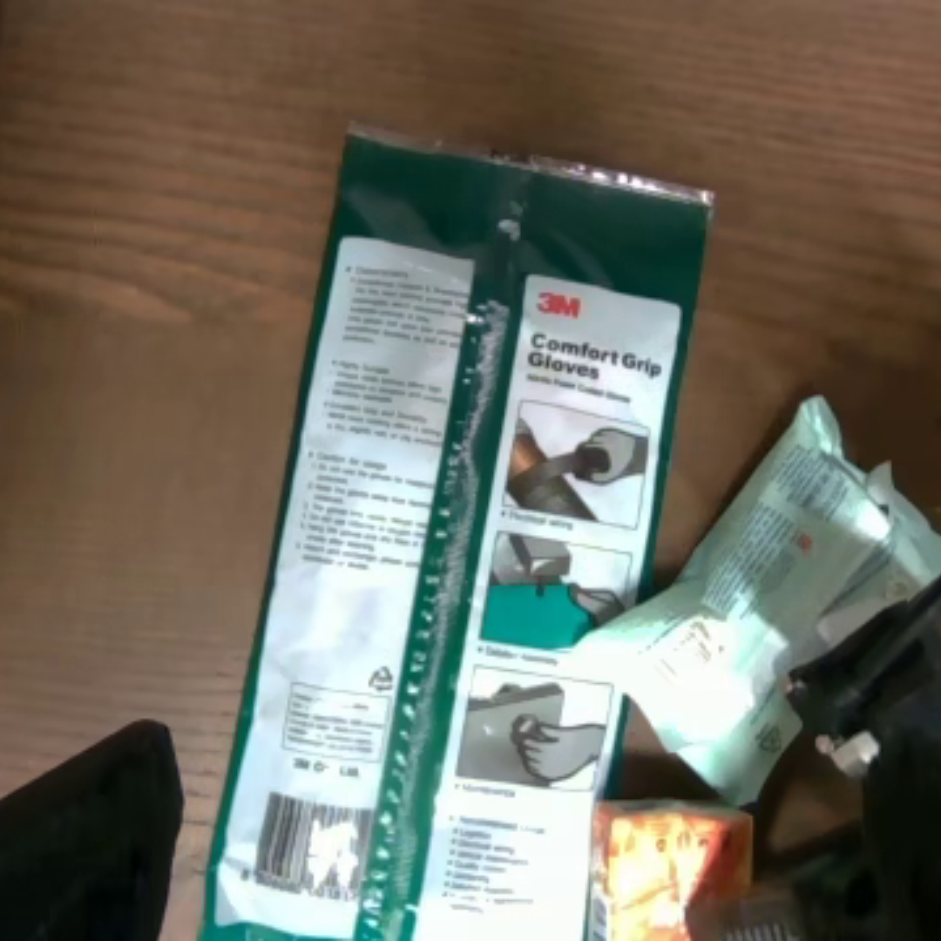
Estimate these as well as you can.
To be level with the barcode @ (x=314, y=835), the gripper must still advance 127 mm.
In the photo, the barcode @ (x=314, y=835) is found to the left of the gripper.
